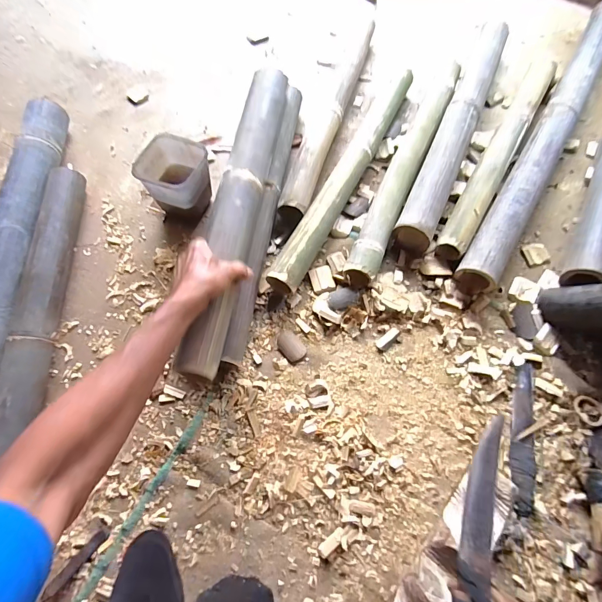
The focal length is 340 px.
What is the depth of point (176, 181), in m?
0.641
